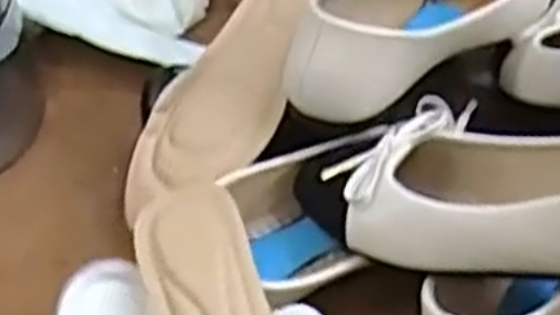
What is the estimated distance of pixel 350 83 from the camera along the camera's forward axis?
52.6 cm

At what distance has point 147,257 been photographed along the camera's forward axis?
467 mm

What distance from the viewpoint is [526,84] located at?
1.845 ft

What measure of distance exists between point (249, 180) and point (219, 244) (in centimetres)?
8.6

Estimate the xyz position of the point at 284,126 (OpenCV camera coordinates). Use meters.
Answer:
(0.003, -0.018, 0.548)

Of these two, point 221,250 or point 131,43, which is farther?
point 131,43

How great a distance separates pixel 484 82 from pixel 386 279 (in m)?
0.20

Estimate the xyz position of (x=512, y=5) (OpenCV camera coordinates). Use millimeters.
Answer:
(140, -91, 572)

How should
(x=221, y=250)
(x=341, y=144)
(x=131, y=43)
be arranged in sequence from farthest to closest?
(x=131, y=43)
(x=341, y=144)
(x=221, y=250)

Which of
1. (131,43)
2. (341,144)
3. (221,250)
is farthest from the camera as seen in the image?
(131,43)

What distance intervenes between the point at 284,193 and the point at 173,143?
0.07m

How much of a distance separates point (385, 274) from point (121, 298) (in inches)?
5.38

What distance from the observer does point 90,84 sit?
2.199 ft

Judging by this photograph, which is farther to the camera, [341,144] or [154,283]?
[341,144]

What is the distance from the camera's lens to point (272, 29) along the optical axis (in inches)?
23.13

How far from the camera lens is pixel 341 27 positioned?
514 millimetres

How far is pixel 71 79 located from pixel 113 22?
5.2 cm

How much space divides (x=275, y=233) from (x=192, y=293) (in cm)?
11.4

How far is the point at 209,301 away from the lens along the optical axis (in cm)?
43.6

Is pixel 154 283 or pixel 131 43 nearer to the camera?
pixel 154 283

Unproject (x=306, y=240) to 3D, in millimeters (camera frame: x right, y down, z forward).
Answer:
(15, 47, 543)

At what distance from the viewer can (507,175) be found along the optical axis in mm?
487

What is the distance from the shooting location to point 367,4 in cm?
59.2
